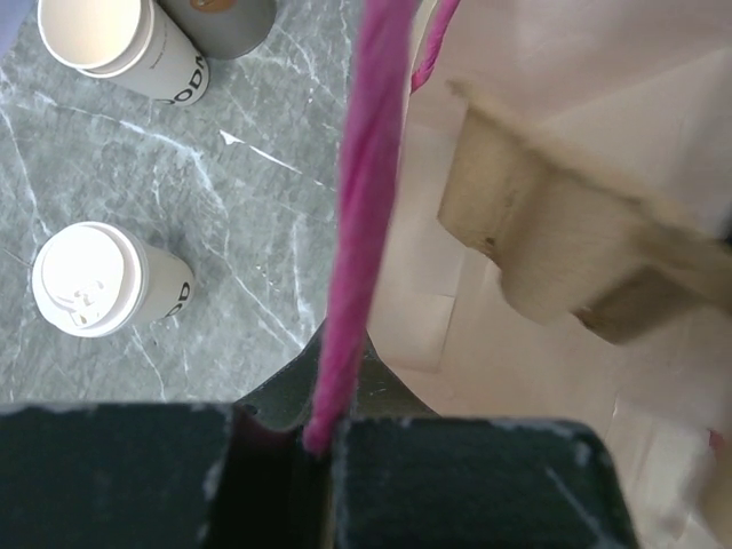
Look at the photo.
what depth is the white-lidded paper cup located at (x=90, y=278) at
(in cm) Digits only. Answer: 33.3
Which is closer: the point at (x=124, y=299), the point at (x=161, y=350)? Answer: point at (x=124, y=299)
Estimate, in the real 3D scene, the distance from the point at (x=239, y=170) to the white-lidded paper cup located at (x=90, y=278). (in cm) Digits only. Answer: 17.8
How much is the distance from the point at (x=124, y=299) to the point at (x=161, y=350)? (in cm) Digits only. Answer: 13.2
